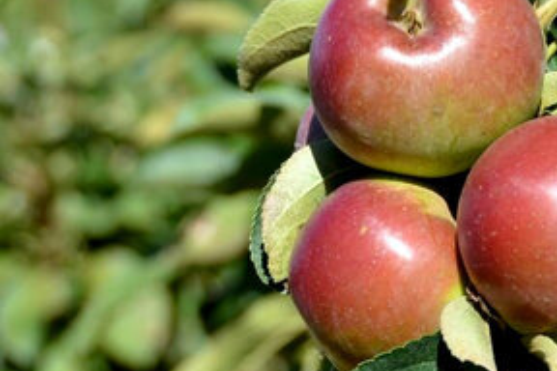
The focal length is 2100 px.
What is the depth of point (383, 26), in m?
0.638
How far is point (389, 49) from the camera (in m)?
0.632
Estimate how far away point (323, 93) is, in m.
0.643
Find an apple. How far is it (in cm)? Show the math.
Pixel: (424, 60)
Opposite edges: (322, 122), (527, 0)
Size in pixels = sqrt((527 - 322)**2 + (122 - 0)**2) = 239 px
Real size ~ 7.2 cm
Distance = focal length * real size / size in pixels = 2100 * 7.2 / 239 = 63.3 cm
